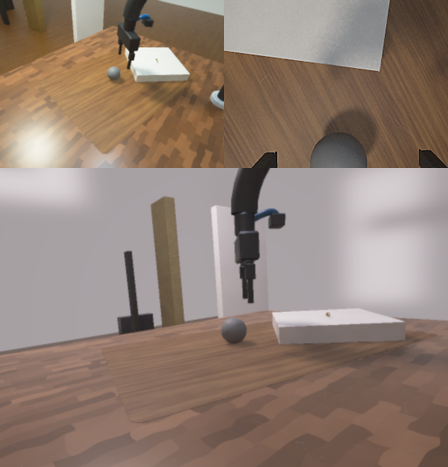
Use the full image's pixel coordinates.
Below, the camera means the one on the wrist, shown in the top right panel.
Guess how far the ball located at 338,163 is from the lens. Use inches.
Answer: 7.4 in
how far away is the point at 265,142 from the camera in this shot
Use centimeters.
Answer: 24.9 cm
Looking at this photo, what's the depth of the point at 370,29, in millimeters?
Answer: 192 mm
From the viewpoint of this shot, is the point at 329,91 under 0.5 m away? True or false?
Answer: true
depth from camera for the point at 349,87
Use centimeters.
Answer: 23.6 cm
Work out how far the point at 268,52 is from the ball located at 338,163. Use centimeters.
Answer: 11.9 cm
